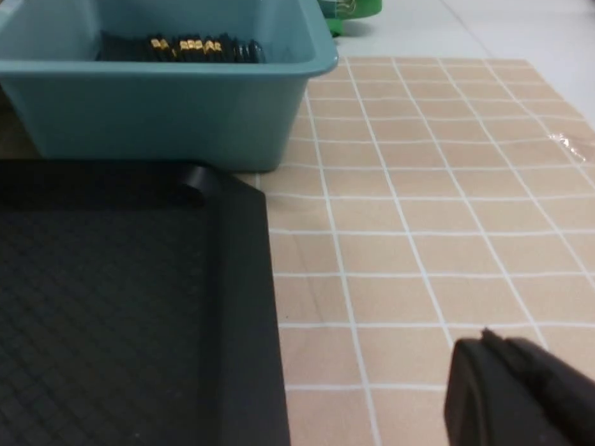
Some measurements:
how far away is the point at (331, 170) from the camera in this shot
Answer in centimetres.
That's 42.8 cm.
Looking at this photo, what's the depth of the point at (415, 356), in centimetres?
Roughly 29.1 cm from the viewpoint.
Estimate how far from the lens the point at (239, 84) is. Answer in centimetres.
34.9 cm from the camera.
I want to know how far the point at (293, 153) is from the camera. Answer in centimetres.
Roughly 44.3 cm.
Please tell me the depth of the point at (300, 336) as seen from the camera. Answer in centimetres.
That's 29.8 cm.
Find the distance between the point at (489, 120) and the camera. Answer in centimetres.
About 49.9 cm.
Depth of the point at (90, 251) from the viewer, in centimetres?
The camera is 33.3 cm from the point at (90, 251).
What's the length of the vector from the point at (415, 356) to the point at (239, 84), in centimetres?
My estimate is 18.7 cm.
